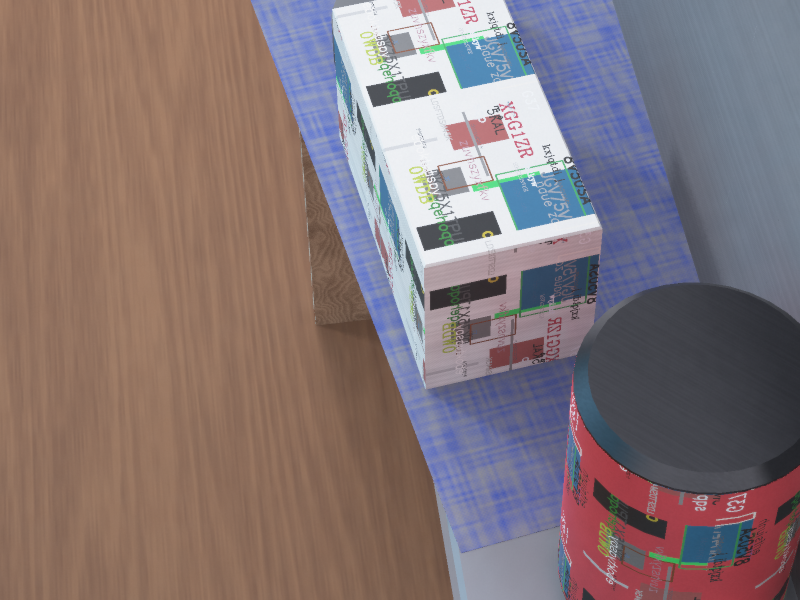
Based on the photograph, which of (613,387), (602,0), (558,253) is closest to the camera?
(613,387)

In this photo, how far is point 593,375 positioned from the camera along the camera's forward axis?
594 millimetres

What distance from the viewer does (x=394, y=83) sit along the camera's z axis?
2.369 feet

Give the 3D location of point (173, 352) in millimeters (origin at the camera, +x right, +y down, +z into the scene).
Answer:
(-179, 41, 1645)

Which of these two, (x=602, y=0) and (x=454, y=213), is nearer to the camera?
(x=454, y=213)

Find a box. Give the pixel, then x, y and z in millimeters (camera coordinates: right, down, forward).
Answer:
[465,185], at (22, -38, 693)

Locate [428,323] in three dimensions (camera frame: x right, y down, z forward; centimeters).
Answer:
(1.0, 0.8, 69.6)

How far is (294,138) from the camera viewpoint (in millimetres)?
1783

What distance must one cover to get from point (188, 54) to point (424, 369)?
1171 mm

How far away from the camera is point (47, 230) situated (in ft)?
5.657

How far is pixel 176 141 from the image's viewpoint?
1783mm

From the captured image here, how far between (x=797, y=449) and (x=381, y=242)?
0.218 m

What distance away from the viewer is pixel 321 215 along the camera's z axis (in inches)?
61.19

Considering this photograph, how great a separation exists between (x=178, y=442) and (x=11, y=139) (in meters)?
0.355

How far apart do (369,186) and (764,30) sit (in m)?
0.179

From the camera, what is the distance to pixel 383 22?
740mm

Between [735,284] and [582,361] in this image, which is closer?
[582,361]

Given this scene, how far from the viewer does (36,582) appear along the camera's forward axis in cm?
151.9
